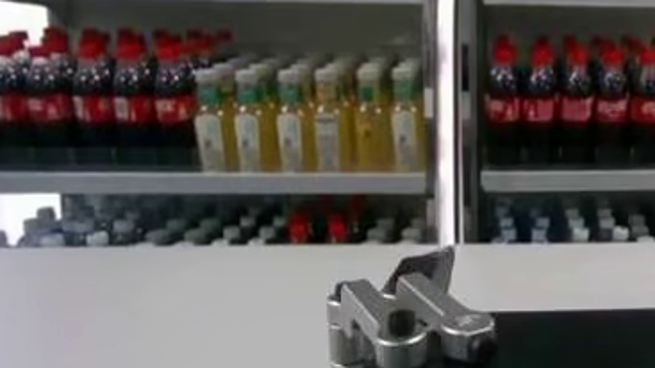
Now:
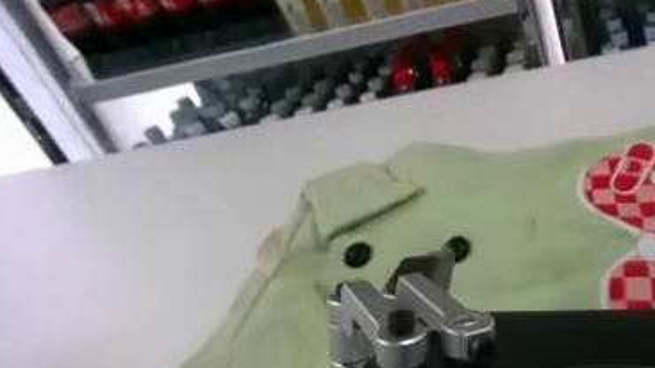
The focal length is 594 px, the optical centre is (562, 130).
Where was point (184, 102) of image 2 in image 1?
[45, 212]
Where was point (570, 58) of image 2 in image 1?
[461, 241]
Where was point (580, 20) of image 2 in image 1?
[477, 212]
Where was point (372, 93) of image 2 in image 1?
[261, 239]
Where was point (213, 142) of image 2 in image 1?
[120, 255]
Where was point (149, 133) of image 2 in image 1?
out of view
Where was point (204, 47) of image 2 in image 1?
[102, 162]
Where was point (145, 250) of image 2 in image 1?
[36, 344]
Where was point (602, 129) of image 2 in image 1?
[484, 302]
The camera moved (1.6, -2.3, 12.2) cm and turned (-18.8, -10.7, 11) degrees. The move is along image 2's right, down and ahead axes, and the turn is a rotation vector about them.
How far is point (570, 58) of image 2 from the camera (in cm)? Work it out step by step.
In image 1: (461, 241)
Lens distortion: small
Corrected for the turn = (461, 241) rotated by (18.8, 10.7, -11) degrees = (577, 51)
Shift in x = 577 - 570 = 7 px, too small to triangulate
Estimated depth: about 96.7 cm
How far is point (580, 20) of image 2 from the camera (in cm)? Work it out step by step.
In image 1: (477, 212)
Lens distortion: small
Corrected for the turn = (477, 212) rotated by (18.8, 10.7, -11) degrees = (587, 20)
Shift in x = 587 - 580 = 7 px, too small to triangulate
Estimated depth: about 99.5 cm
